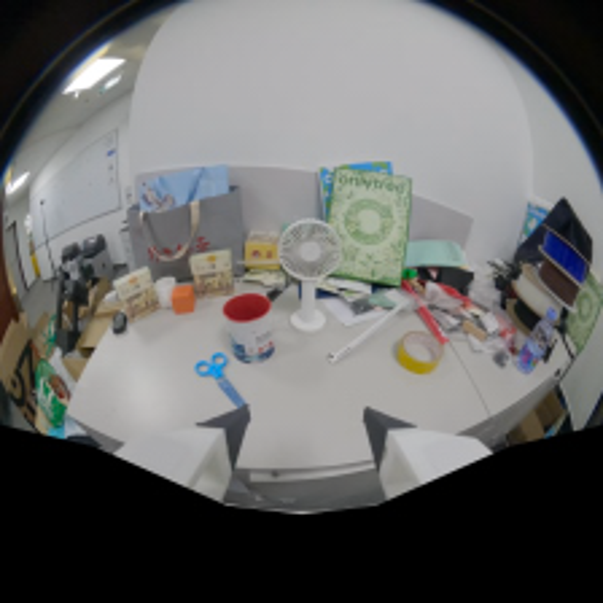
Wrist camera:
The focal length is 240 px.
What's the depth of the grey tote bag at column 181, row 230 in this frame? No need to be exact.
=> I'd say 0.49 m.
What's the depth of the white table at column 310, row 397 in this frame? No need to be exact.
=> I'd say 0.34 m.
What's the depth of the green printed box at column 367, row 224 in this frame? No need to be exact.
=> I'd say 0.55 m.
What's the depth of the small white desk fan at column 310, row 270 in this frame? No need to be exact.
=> I'd say 0.41 m.
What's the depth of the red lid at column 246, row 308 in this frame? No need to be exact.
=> I'd say 0.42 m.
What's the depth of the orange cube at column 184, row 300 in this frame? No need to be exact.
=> I'd say 0.49 m.
